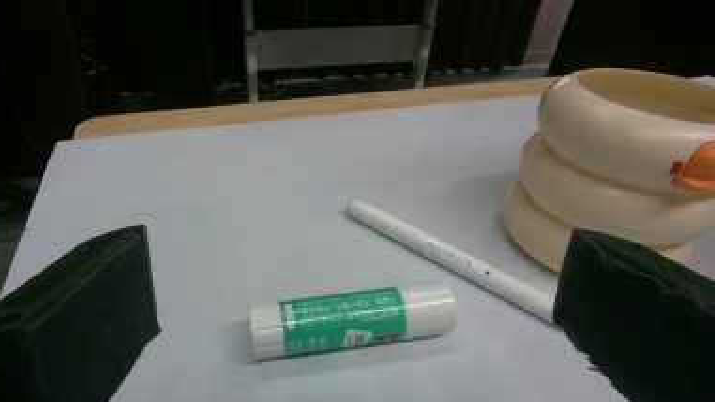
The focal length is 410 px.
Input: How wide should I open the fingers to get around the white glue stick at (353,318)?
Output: 2.6 cm
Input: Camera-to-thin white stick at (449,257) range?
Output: 23.8 cm
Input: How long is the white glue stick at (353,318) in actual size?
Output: 9.7 cm
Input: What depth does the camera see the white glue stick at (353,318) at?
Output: 18.6 cm
